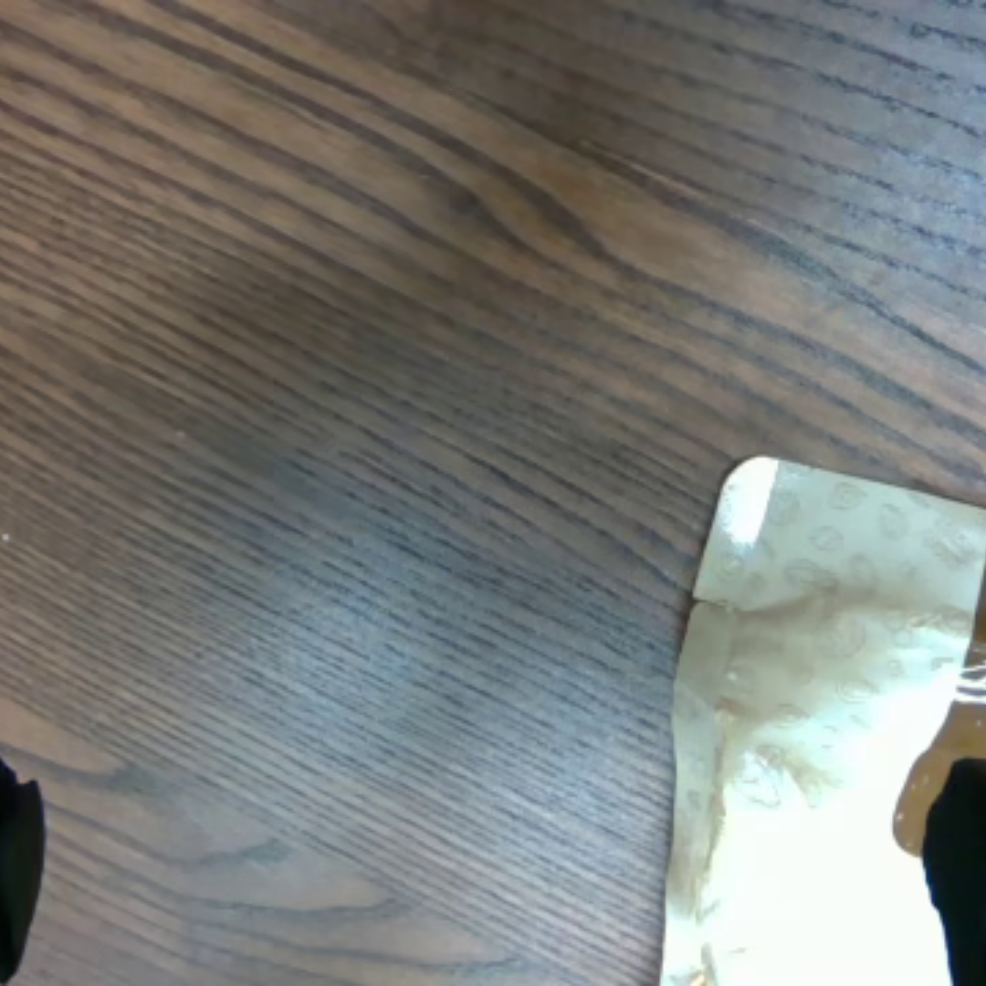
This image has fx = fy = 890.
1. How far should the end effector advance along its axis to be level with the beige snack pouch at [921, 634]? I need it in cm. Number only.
6.0
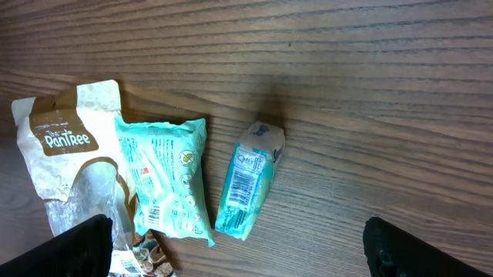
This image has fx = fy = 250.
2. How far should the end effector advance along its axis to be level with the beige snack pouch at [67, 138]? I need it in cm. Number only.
15.1
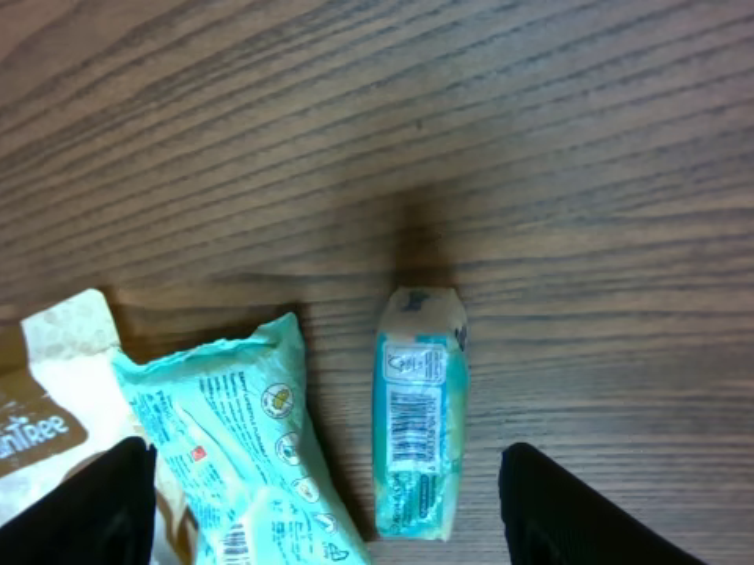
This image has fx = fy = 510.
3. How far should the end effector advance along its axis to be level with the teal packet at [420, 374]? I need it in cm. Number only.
5.2
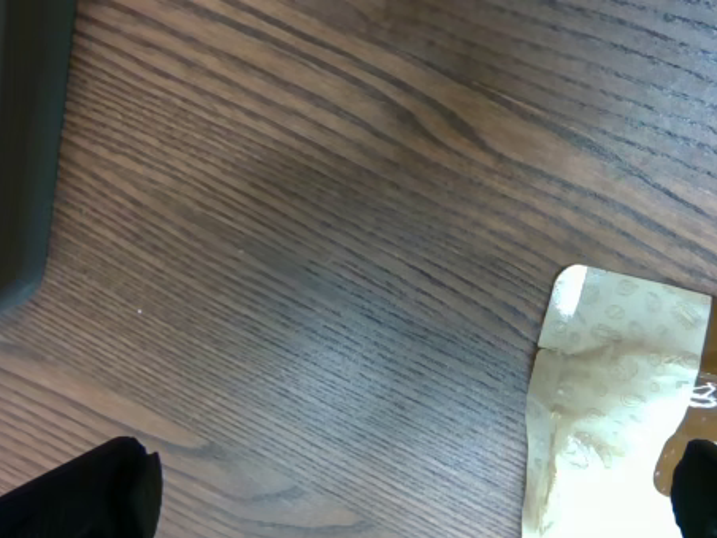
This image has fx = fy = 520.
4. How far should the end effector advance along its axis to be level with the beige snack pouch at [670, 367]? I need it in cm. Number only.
6.0
